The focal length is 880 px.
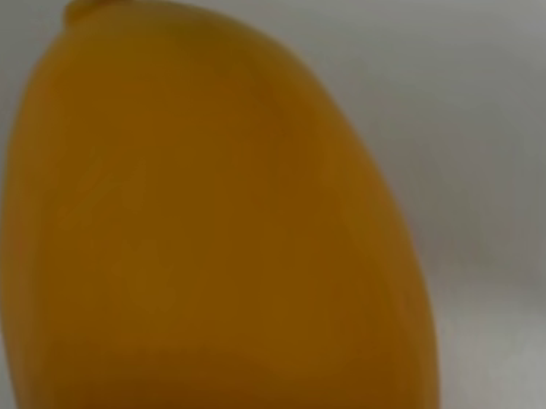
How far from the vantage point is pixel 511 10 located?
15.8 centimetres

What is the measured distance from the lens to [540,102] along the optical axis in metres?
0.16

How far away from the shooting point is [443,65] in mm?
159

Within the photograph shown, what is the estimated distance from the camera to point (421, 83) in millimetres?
159

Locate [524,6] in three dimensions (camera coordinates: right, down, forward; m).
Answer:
(0.045, -0.035, 0.158)

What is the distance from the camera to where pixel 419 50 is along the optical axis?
0.519 ft

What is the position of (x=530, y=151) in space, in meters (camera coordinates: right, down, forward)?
(0.047, -0.010, 0.160)

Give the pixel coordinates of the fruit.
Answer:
(219,289)

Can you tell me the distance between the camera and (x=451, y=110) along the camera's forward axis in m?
0.16

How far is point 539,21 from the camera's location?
15.8 centimetres

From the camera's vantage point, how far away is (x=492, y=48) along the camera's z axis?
0.16 m
